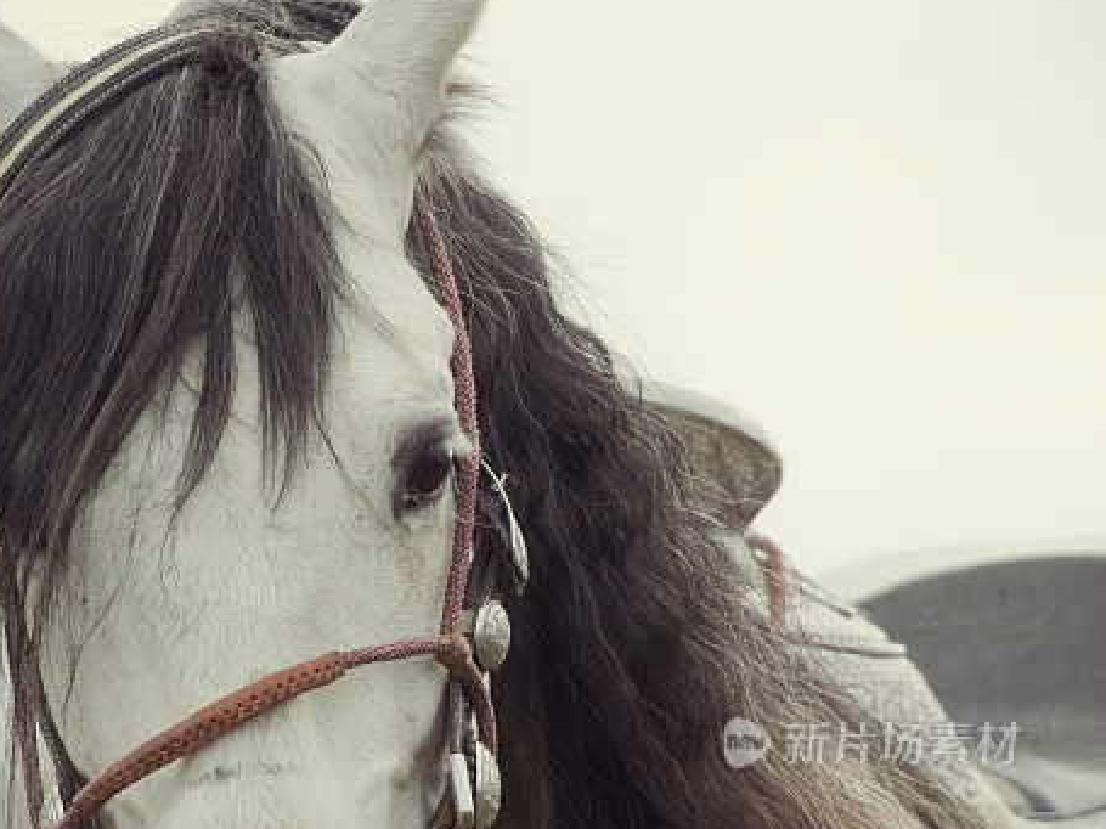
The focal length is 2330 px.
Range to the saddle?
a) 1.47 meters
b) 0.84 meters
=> a
